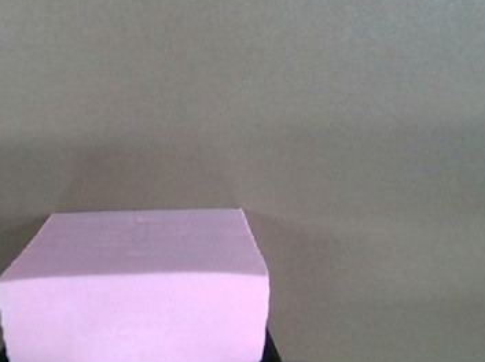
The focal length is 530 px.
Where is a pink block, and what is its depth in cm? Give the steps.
Location: (135, 311)
Opposite edges: (4, 338), (263, 338)
Apparent size = 263 − 4 = 259 px
Physical size ≈ 5.7 cm
Depth = focal length × physical size / apparent size = 530 × 5.7 / 259 = 11.7 cm
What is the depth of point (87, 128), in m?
0.171
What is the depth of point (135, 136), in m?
0.171
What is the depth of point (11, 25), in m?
0.167
